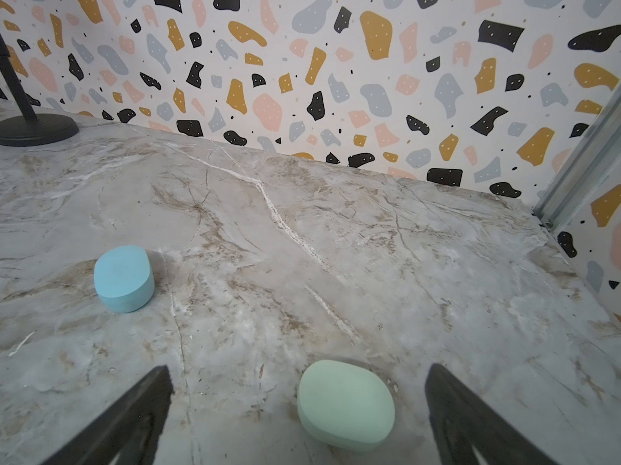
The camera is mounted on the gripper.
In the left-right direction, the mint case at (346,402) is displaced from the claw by 28 mm right.
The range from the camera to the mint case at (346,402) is 161 mm.
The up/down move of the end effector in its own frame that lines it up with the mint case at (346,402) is 72 mm down.
